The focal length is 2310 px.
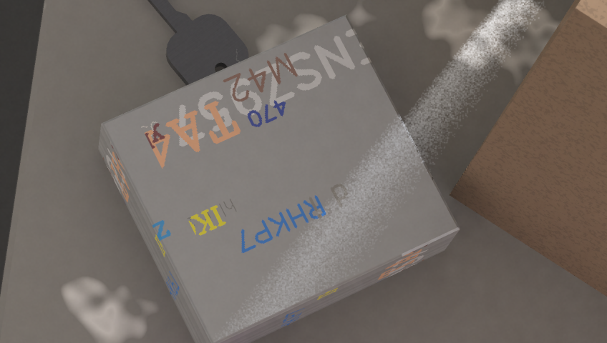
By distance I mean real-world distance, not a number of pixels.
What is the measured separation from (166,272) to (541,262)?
117 mm

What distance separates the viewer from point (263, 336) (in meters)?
0.693

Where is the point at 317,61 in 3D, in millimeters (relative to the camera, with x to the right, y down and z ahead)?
(4, -33, 691)

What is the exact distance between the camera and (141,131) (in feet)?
2.227

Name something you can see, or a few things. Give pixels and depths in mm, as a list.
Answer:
- key (199, 43): 714 mm

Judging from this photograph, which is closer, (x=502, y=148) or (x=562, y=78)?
(x=562, y=78)

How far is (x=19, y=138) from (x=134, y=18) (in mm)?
885

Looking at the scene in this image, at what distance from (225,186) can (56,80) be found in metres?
0.070

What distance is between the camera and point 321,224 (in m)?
0.678

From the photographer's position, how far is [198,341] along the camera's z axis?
0.684m

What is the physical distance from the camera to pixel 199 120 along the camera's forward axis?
68.2 cm

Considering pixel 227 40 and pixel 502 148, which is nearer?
pixel 502 148

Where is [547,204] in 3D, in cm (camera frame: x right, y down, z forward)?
(7.1, 0.9, 67.3)

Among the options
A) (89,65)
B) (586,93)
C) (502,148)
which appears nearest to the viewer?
(586,93)

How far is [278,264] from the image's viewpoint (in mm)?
673

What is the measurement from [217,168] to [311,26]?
0.070 m

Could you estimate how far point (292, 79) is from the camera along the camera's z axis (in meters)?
0.689

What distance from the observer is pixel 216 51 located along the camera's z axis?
0.714 m
